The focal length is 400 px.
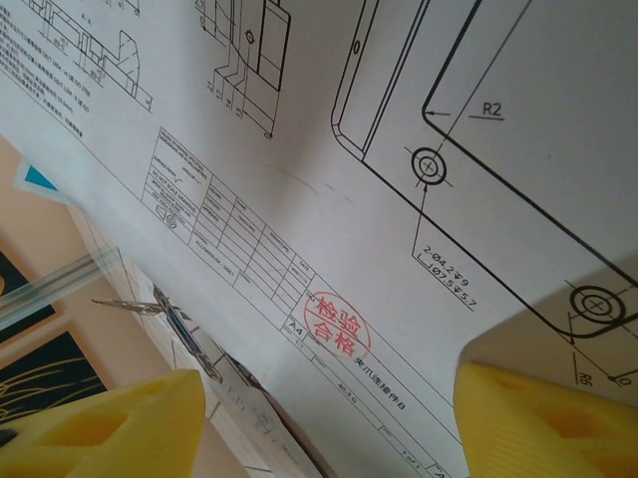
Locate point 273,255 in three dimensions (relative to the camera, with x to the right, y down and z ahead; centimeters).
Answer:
(-1.4, 0.4, 12.6)

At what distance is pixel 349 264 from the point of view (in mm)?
101

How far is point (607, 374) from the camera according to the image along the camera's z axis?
0.219 ft

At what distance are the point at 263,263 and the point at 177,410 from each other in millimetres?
61

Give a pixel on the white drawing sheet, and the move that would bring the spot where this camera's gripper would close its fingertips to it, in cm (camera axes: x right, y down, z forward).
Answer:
(299, 199), offset (-0.7, -4.6, 0.8)

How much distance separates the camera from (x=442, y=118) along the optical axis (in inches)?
2.49

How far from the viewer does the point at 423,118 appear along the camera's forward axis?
0.066m

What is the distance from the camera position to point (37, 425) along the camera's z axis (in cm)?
6.6

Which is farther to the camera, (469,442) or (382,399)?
(382,399)

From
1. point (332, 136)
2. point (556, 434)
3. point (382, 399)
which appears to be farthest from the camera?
point (382, 399)

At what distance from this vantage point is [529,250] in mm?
64

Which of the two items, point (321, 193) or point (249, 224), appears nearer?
point (321, 193)

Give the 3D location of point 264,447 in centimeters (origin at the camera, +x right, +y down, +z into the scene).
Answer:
(-5.3, 20.0, 38.3)

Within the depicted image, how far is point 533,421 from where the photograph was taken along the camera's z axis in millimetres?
64

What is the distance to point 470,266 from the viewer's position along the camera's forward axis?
7.4cm

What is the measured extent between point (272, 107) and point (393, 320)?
59mm

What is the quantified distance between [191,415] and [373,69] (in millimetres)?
80
